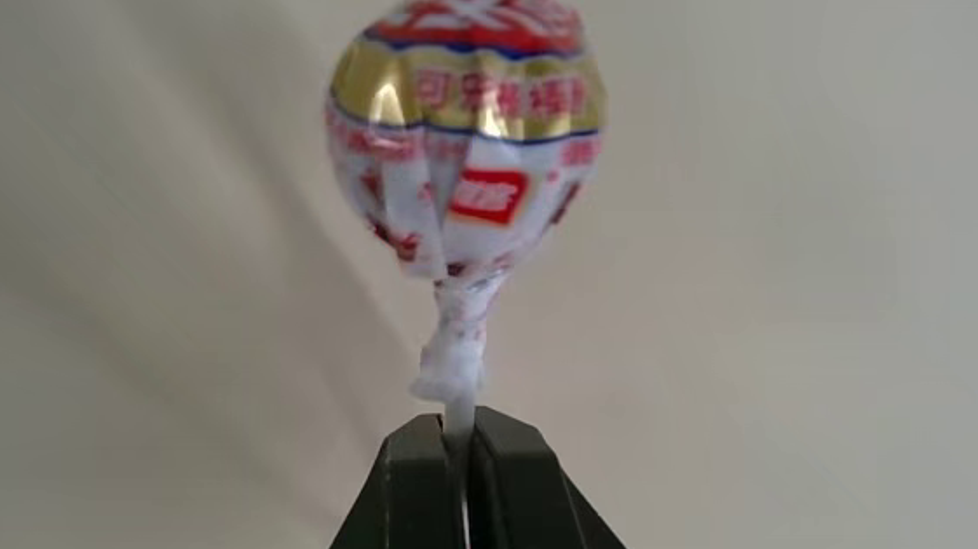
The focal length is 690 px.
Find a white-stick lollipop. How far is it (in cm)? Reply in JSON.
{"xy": [466, 122], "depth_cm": 7.3}
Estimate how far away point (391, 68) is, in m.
0.074
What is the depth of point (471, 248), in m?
0.080
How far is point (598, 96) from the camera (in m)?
0.082
